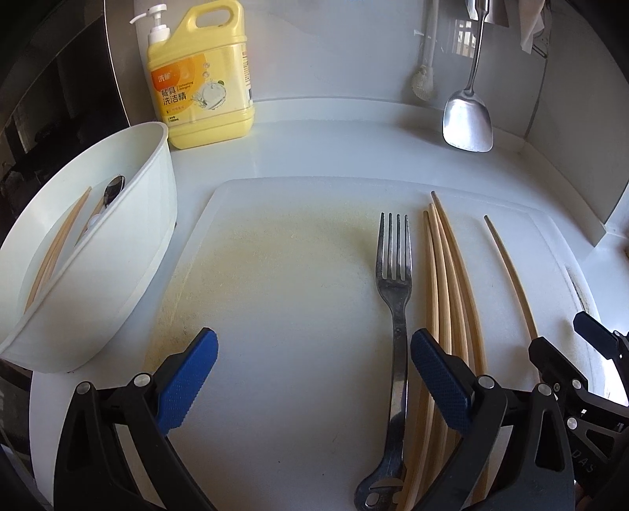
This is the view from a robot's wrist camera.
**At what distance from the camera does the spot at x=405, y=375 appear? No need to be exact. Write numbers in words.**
One hundred three millimetres.

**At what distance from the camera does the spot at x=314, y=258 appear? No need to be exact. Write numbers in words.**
One hundred fifty-one millimetres.

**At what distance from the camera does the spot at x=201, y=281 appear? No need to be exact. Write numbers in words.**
One hundred forty-two millimetres.

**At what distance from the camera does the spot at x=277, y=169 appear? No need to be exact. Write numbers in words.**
Two hundred thirty-eight millimetres.

